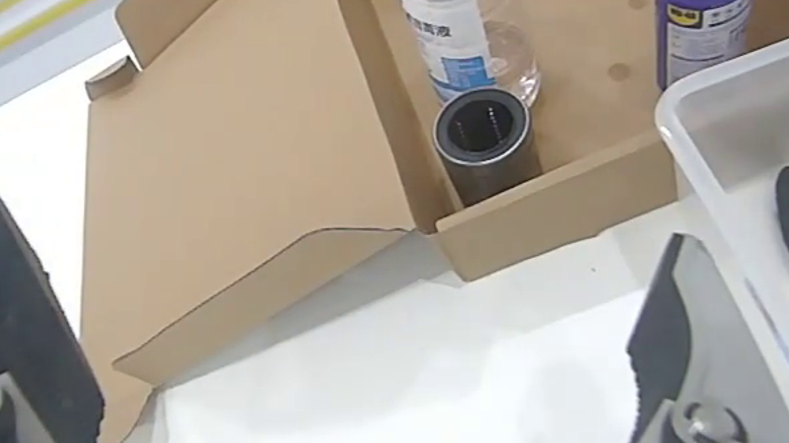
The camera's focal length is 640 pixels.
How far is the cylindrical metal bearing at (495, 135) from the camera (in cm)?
32.0
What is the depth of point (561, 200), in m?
0.316
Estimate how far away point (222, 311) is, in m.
0.339
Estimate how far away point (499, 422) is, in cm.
32.4
